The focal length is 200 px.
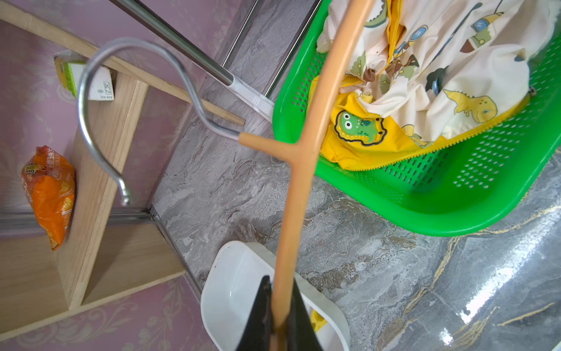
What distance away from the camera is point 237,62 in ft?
1.590

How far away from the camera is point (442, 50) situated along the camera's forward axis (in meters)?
0.221

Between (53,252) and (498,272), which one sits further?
(53,252)

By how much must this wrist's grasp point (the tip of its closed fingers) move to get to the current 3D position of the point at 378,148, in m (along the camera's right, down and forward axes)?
(0.120, -0.077, 0.141)

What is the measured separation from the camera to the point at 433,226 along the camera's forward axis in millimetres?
184

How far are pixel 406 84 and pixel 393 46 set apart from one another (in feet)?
0.203

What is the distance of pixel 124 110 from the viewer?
0.899 ft

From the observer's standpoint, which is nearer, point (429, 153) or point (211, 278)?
point (429, 153)

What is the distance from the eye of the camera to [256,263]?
1.254 feet

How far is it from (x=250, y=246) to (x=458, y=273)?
0.283 metres

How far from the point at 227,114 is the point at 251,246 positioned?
243mm

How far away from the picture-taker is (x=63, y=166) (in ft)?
1.131

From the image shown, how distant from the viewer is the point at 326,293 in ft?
1.032

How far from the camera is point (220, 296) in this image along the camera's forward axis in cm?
38.3

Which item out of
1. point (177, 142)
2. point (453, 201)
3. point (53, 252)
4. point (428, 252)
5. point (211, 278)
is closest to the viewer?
point (453, 201)

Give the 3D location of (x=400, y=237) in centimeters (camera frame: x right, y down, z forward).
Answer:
(17.1, 8.5, 27.5)

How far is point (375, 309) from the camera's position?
0.917 ft

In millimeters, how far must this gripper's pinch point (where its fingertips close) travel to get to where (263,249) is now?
272

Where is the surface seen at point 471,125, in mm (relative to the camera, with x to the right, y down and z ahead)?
(212, -48, 215)

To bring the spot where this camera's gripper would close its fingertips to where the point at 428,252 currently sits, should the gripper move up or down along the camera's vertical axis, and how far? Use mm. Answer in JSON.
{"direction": "down", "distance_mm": 48}

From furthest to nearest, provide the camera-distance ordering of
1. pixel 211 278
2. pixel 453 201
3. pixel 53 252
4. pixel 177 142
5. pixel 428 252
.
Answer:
pixel 177 142 > pixel 53 252 > pixel 211 278 > pixel 428 252 > pixel 453 201

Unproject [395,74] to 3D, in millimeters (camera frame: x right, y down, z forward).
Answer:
(131, -103, 219)

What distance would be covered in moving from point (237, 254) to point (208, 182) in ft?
0.614

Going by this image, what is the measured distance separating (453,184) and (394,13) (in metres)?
0.200

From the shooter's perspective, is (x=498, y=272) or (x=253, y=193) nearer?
(x=498, y=272)

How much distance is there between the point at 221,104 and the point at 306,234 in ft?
1.169

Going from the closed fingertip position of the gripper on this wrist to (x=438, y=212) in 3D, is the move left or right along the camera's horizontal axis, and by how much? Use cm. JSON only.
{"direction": "right", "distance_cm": 15.8}
